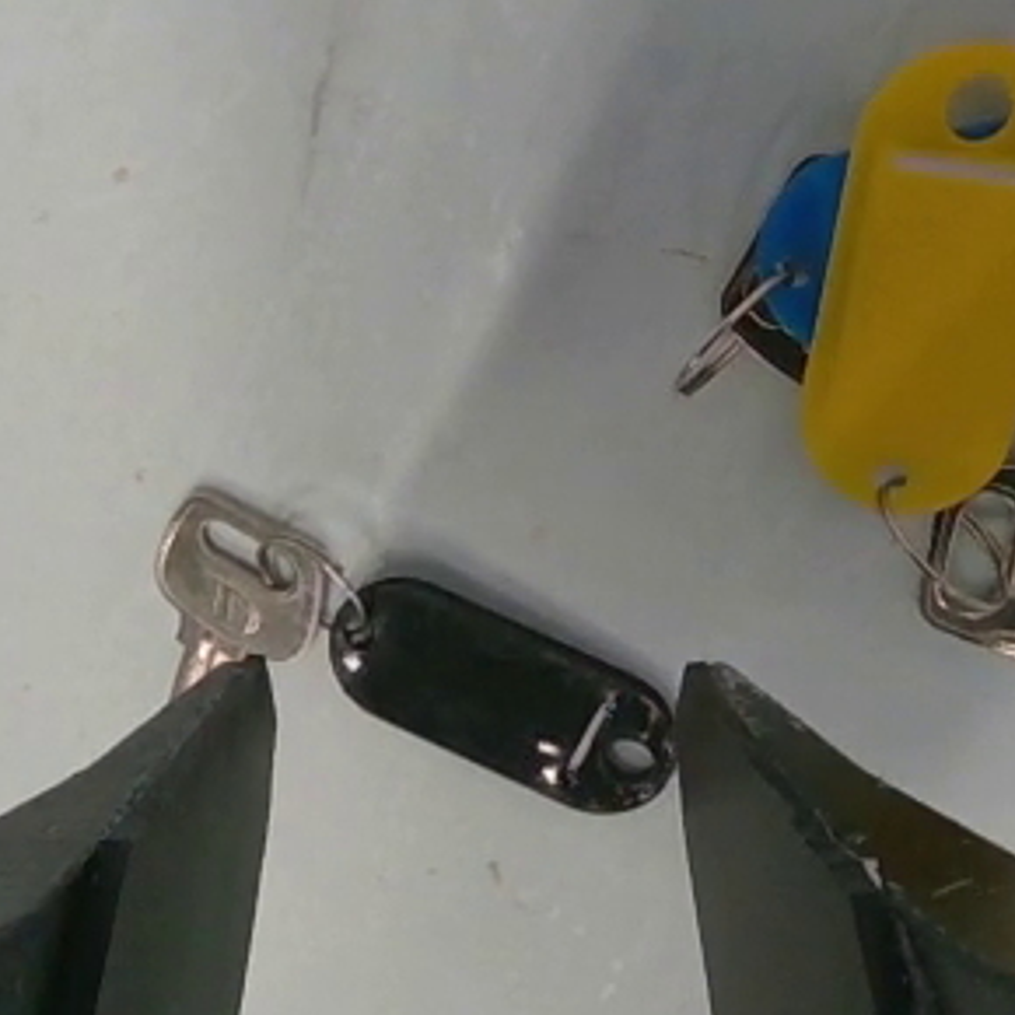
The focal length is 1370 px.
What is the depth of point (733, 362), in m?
0.154
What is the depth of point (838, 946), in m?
0.082
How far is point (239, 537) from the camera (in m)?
0.185
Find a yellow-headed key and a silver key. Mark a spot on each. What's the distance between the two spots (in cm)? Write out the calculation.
Yellow-headed key: pixel (971, 152), depth ≈ 13.2 cm
Silver key: pixel (246, 600), depth ≈ 18.9 cm
Gap across the image ≈ 9.2 cm
Depth gap = 18.9 − 13.2 = 5.7 cm
Total distance = √(gap across the image² + depth gap²) = √(9.2² + 5.7²) = 10.8 cm
